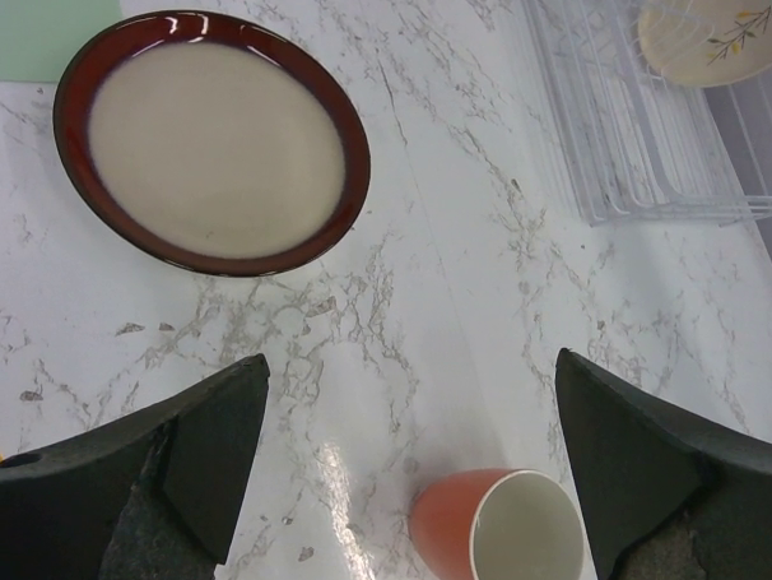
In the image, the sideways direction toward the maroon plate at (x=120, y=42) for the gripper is left.
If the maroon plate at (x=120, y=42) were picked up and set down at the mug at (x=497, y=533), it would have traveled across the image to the right.
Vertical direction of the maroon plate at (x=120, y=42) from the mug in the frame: up
